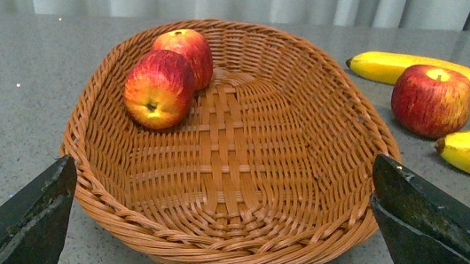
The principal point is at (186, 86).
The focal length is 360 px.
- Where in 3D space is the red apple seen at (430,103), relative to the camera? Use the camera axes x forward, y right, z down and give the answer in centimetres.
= (32.9, 22.9, 1.5)
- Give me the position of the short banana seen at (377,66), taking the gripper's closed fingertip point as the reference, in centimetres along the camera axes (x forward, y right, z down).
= (33.8, 22.9, -4.8)
